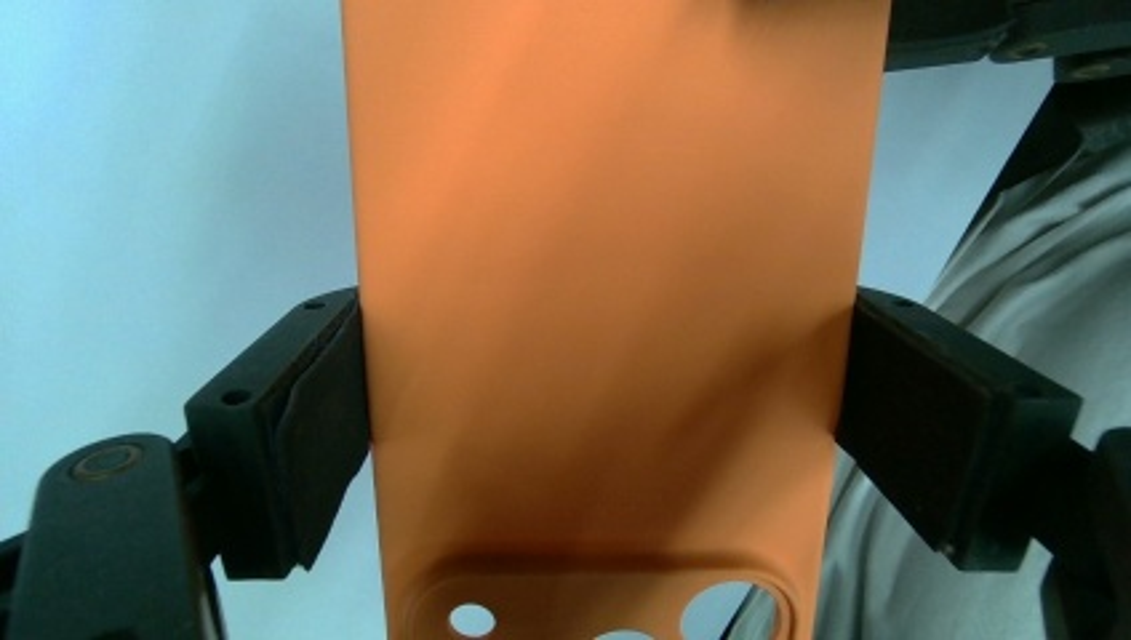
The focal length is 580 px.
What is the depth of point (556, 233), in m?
0.078
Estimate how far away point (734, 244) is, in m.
0.078
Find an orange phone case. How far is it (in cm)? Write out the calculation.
Location: (609, 145)
Opposite edges: (364, 320), (846, 320)
Span in the image = 846 - 364 = 482 px
Actual span: about 6.8 cm
Distance from the camera = focal length * actual span / span in the image = 580 * 6.8 / 482 = 8.2 cm
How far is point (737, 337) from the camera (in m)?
0.082
